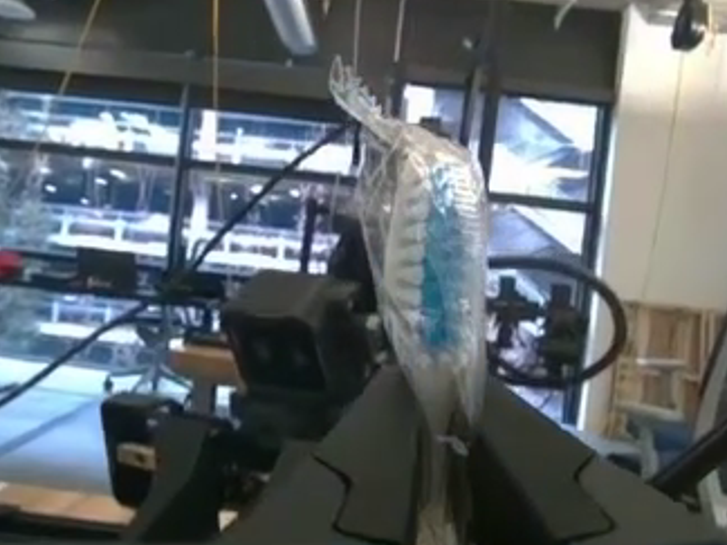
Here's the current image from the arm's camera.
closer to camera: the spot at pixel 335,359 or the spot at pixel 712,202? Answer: the spot at pixel 335,359
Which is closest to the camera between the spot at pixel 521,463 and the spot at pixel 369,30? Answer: the spot at pixel 521,463
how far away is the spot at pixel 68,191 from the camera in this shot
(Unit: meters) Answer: about 4.49 metres
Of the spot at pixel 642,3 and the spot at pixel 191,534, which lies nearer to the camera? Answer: the spot at pixel 191,534
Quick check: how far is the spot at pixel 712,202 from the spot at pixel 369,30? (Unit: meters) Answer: about 2.29 metres
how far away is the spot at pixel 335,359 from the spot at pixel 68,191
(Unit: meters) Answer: about 4.59 metres
